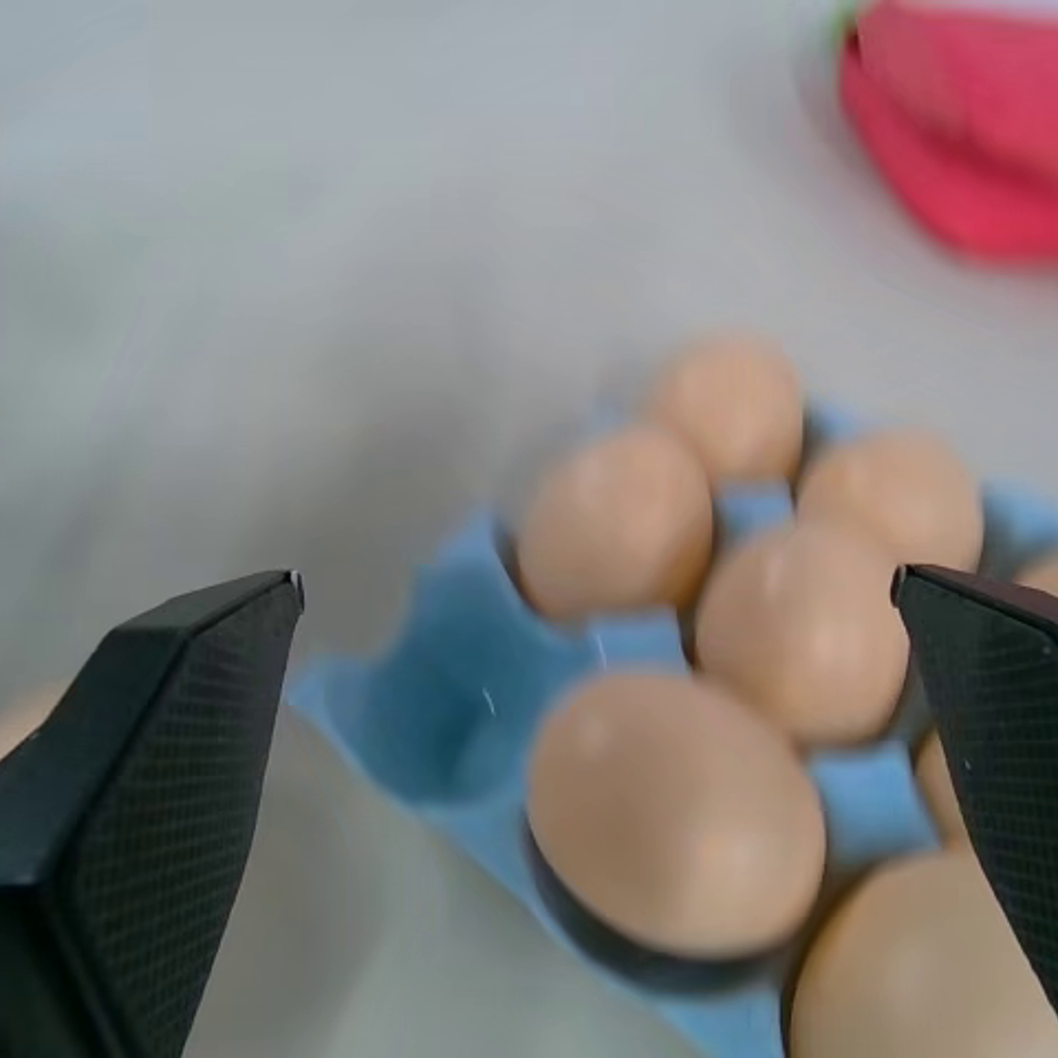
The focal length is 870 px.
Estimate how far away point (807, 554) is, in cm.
16.4
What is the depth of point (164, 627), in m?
0.074
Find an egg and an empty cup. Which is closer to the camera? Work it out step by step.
Egg: pixel (668, 816), depth ≈ 12.7 cm
Empty cup: pixel (444, 726), depth ≈ 17.2 cm
Depths: 12.7 < 17.2
Closer to the camera: egg
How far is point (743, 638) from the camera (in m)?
0.161
